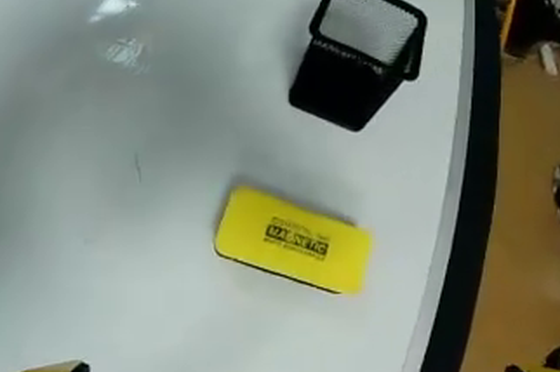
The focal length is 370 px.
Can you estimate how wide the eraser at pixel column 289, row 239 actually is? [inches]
around 1.9 inches

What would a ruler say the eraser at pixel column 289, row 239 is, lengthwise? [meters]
around 0.111 meters

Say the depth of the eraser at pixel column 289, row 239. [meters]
around 0.256 meters

